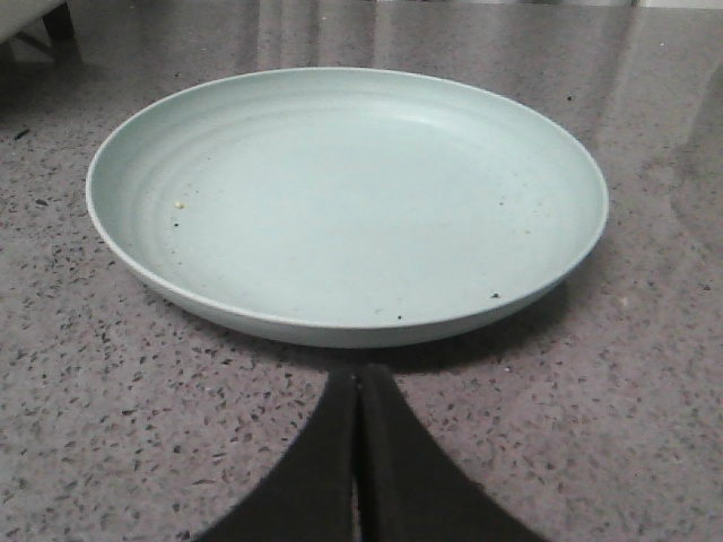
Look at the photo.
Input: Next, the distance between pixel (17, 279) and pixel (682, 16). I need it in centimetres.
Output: Approx. 60.0 centimeters.
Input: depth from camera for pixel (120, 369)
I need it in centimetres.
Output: Approx. 17.5 centimeters.
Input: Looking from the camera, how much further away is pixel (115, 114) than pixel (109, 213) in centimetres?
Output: Approx. 10.6 centimeters.
